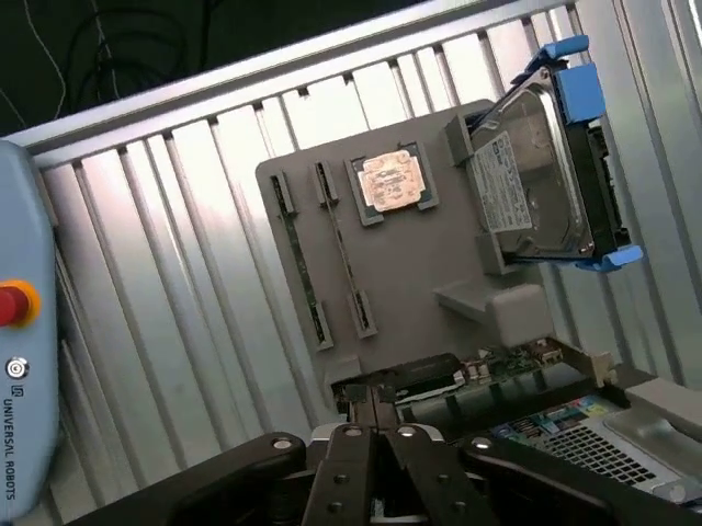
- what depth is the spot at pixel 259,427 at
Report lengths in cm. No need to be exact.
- about 37 centimetres
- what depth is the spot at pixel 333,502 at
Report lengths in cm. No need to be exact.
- about 8 centimetres
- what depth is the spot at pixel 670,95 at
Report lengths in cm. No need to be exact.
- about 37 centimetres
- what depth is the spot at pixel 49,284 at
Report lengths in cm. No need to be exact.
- about 33 centimetres
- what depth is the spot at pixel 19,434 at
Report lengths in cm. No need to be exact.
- about 33 centimetres
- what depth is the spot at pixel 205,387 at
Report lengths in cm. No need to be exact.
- about 37 centimetres
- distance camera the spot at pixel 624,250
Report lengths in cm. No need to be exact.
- about 21 centimetres
